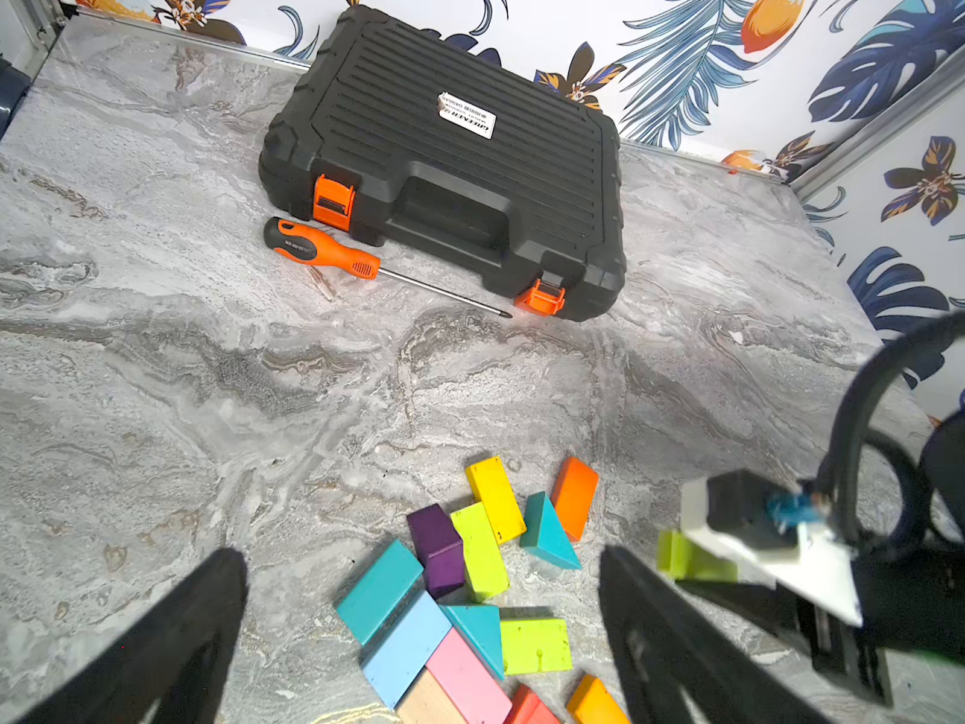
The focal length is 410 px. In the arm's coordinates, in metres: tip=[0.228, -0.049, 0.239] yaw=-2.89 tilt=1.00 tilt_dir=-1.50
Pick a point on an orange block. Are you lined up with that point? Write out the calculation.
Orange block: at (575, 486)
Going straight down, the gripper lands at: (336, 580)
Offset right in the image ≈ 0.200 m
Offset up in the image ≈ 0.067 m
Image right, in the arm's axes = (cos(yaw), sin(yaw)) = (cos(-2.89), sin(-2.89)) = (-0.969, -0.249)
Image up, in the arm's axes = (-sin(yaw), cos(yaw)) = (0.249, -0.969)
Move = offset right * image right + offset up * image up = 0.200 * (-0.969, -0.249) + 0.067 * (0.249, -0.969) = (-0.177, -0.115) m
Target = tip + move = (0.228, -0.049) + (-0.177, -0.115) = (0.051, -0.164) m
Distance to move = sqrt((-0.177)^2 + (-0.115)^2) = 0.211 m
Lined up (within 0.02 m)? 0.211 >= 0.02, so no
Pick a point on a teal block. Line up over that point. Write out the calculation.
Teal block: at (386, 581)
Going straight down, the gripper lands at: (336, 580)
Offset right in the image ≈ 0.035 m
Offset up in the image ≈ -0.002 m
Image right, in the arm's axes = (cos(yaw), sin(yaw)) = (cos(-2.89), sin(-2.89)) = (-0.969, -0.249)
Image up, in the arm's axes = (-sin(yaw), cos(yaw)) = (0.249, -0.969)
Move = offset right * image right + offset up * image up = 0.035 * (-0.969, -0.249) + (-0.002) * (0.249, -0.969) = (-0.034, -0.007) m
Target = tip + move = (0.228, -0.049) + (-0.034, -0.007) = (0.194, -0.056) m
Distance to move = sqrt((-0.034)^2 + (-0.007)^2) = 0.035 m
Lined up before the move (within 0.02 m)? 0.035 >= 0.02, so no
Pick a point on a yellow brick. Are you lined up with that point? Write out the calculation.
Yellow brick: at (491, 489)
Going straight down, the gripper lands at: (336, 580)
Offset right in the image ≈ 0.120 m
Offset up in the image ≈ 0.062 m
Image right, in the arm's axes = (cos(yaw), sin(yaw)) = (cos(-2.89), sin(-2.89)) = (-0.969, -0.249)
Image up, in the arm's axes = (-sin(yaw), cos(yaw)) = (0.249, -0.969)
Move = offset right * image right + offset up * image up = 0.120 * (-0.969, -0.249) + 0.062 * (0.249, -0.969) = (-0.101, -0.090) m
Target = tip + move = (0.228, -0.049) + (-0.101, -0.090) = (0.127, -0.139) m
Distance to move = sqrt((-0.101)^2 + (-0.090)^2) = 0.135 m
Lined up (within 0.02 m)? 0.135 >= 0.02, so no
